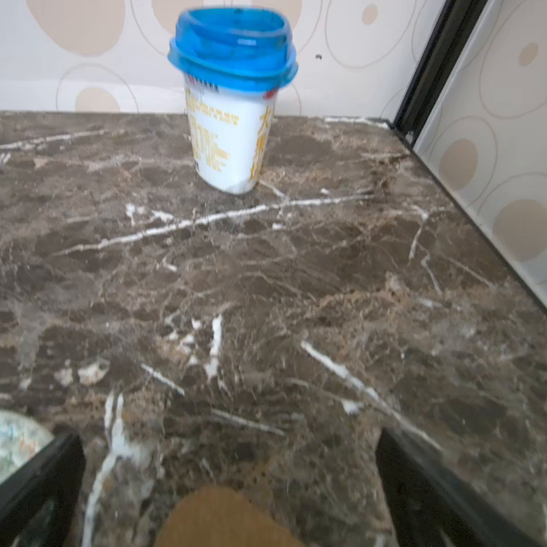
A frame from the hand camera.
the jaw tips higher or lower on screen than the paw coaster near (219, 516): higher
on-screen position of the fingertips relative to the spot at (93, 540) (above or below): above
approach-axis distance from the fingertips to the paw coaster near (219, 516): 1 cm
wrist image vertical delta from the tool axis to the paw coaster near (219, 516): 6 cm down
